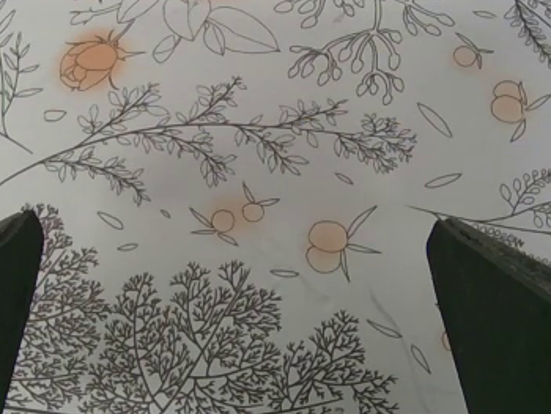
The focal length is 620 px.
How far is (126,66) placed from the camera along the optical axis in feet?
0.625

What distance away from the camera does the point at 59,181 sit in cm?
18.3

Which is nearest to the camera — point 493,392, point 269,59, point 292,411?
point 493,392

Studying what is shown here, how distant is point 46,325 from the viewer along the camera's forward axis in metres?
0.175

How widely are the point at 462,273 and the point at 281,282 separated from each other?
58 millimetres

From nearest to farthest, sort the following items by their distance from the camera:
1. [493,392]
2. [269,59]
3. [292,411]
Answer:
[493,392], [292,411], [269,59]

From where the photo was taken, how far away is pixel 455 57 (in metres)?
0.189

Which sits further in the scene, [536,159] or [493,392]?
[536,159]

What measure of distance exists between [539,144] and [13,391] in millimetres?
165

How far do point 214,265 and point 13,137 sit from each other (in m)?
0.075

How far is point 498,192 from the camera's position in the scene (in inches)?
7.10

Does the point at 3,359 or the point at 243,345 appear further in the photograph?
the point at 243,345

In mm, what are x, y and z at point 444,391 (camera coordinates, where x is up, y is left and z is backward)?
(-48, -44, -170)

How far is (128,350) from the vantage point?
17.3 centimetres

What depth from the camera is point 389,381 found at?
0.170 meters

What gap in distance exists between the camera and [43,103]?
0.189m

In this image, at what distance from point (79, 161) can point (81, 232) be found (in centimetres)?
2.2

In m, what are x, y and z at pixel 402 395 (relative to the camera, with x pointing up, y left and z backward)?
(-0.049, -0.033, -0.170)

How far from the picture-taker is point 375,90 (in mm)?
187

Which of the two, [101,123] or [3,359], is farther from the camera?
[101,123]

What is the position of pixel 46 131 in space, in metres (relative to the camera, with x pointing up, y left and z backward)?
(0.023, 0.071, -0.187)

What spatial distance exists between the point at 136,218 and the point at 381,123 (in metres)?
0.078
